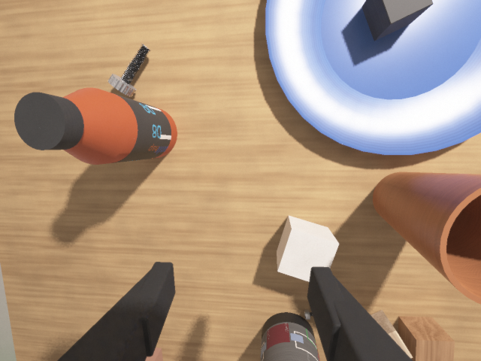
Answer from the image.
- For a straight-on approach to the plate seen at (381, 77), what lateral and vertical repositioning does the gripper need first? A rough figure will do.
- Right by 0.12 m / up by 0.10 m
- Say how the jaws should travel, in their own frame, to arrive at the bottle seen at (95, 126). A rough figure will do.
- Left by 0.09 m / up by 0.06 m / forward by 0.06 m
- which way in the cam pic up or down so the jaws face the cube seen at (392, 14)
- Up
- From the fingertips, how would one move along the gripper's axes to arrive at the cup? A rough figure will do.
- Right by 0.11 m / up by 0.02 m / forward by 0.03 m
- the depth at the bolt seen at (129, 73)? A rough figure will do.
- 0.23 m
